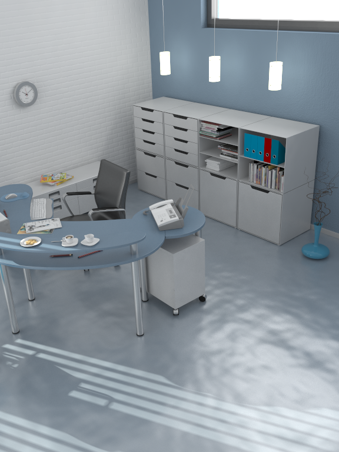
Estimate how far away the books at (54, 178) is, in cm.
616.7
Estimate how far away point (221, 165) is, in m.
5.897
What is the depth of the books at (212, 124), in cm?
569.1
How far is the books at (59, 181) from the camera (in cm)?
621.8
